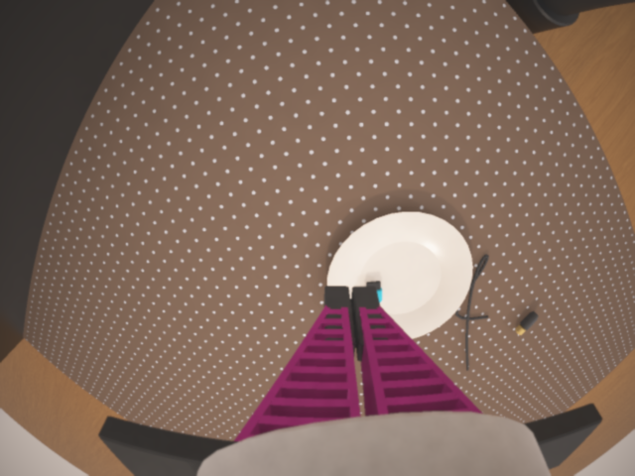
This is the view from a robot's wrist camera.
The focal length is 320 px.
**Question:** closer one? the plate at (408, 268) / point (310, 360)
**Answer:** point (310, 360)

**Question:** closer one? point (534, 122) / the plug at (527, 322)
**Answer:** point (534, 122)

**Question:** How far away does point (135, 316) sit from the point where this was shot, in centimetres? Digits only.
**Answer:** 45.2

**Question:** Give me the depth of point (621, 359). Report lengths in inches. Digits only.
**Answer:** 19.6

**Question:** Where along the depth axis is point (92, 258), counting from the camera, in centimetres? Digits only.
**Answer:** 41.3

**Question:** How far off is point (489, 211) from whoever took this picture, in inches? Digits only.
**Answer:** 14.6

